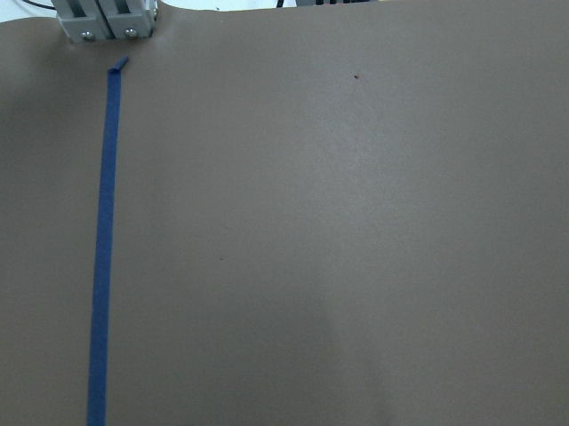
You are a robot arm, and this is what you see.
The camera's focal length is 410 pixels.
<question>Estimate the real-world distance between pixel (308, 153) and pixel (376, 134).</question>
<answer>My estimate is 5.3cm.</answer>
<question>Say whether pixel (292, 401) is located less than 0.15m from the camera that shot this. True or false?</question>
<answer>False.</answer>
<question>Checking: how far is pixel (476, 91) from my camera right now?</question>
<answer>The depth is 32.1cm.</answer>
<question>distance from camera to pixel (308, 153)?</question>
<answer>Estimated at 29.6cm.</answer>
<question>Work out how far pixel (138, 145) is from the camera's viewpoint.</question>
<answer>Pixel (138, 145) sits about 29.5cm away.</answer>
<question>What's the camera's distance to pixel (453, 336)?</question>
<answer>Estimated at 24.8cm.</answer>
